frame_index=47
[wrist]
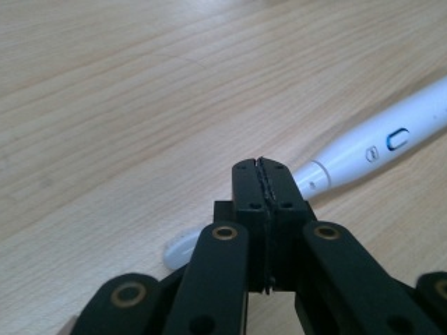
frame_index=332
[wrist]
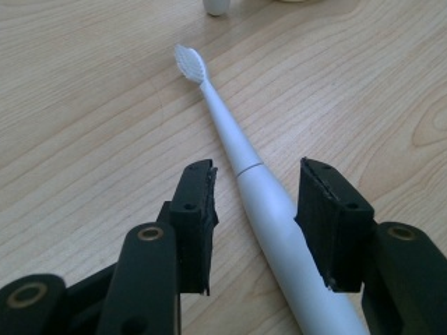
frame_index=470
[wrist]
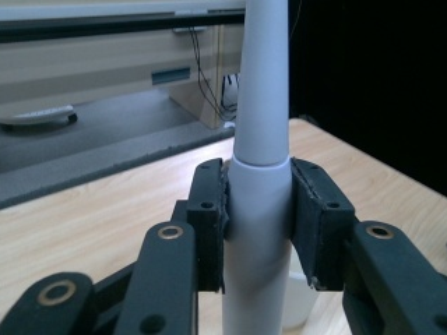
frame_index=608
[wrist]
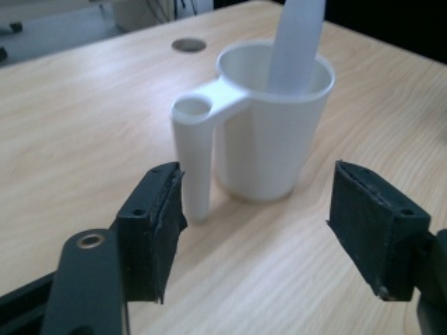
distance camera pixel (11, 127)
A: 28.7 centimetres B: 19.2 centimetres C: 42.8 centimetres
A: 28.7 centimetres
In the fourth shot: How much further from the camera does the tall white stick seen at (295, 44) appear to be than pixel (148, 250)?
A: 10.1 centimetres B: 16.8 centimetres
A: 10.1 centimetres
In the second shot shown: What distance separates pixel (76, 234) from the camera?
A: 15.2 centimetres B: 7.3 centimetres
A: 15.2 centimetres
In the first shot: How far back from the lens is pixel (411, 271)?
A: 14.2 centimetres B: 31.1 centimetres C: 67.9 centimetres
A: 14.2 centimetres
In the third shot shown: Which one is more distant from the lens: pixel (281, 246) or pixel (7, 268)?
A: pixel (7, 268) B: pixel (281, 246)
A: pixel (7, 268)
